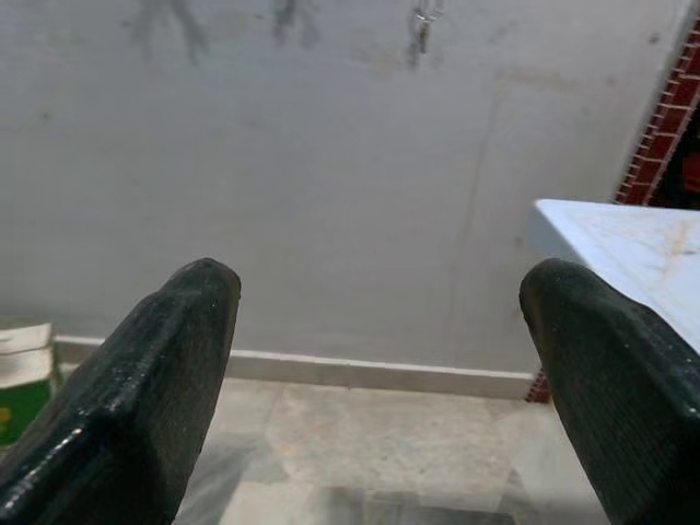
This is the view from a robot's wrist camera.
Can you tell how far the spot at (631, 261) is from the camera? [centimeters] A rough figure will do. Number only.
43
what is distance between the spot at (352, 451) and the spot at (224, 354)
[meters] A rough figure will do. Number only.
1.04
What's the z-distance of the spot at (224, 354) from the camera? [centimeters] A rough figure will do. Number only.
10
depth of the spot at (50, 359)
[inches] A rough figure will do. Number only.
39
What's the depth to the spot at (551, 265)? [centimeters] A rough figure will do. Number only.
10
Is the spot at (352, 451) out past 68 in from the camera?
nope
